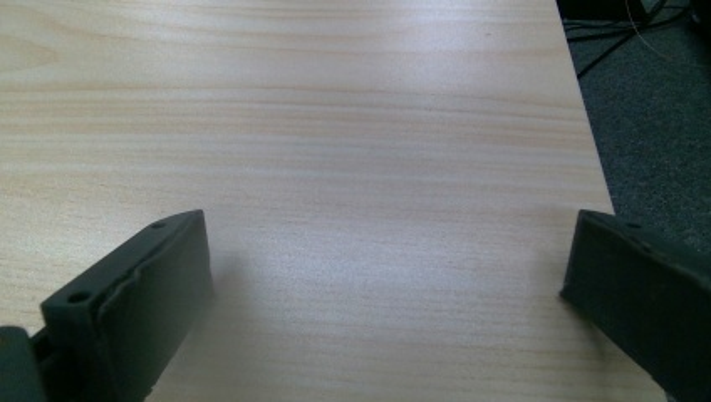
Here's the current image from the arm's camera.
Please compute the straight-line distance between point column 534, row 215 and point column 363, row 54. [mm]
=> Approximately 84 millimetres.
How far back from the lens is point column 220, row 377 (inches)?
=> 3.6 inches, roughly.
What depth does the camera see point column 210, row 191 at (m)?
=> Somewhere near 0.113 metres.
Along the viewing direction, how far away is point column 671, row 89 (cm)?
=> Depth: 101.9 centimetres.
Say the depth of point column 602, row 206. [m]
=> Looks like 0.113 metres.
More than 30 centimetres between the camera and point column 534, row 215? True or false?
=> false
